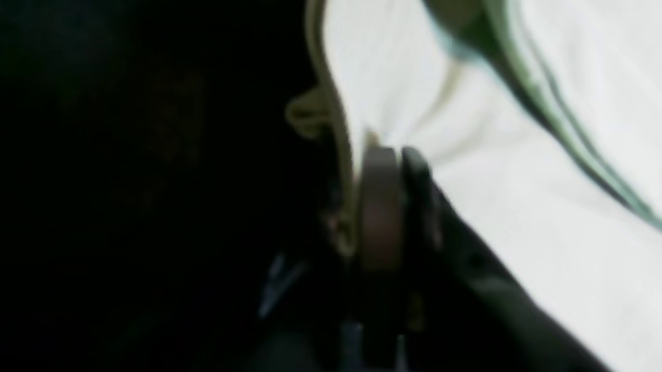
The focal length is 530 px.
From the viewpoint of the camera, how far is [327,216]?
0.09 m

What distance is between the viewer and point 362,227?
3.79 inches

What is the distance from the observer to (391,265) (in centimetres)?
9.4

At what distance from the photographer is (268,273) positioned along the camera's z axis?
8.1 centimetres

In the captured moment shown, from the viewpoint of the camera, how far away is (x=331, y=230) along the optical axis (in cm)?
9.2
